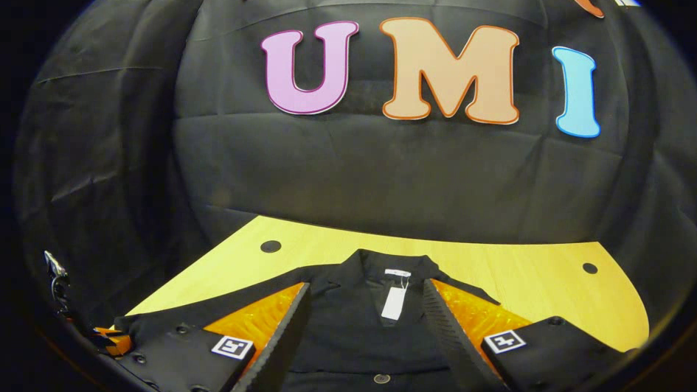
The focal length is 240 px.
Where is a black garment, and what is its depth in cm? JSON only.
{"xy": [363, 349], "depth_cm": 29.4}
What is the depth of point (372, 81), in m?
0.539
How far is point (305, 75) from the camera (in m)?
0.574
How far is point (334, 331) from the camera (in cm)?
33.0
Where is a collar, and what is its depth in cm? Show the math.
Pixel: (366, 264)
Endpoints: (336, 267), (437, 266)
Apparent span = √((437 − 336)² + (267 − 266)²) = 101 px
Real span ≈ 20.9 cm
Distance = focal length × real span ÷ apparent span = 240 × 20.9 ÷ 101 = 49.7 cm
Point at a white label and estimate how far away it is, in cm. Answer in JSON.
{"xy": [396, 294], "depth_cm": 42.3}
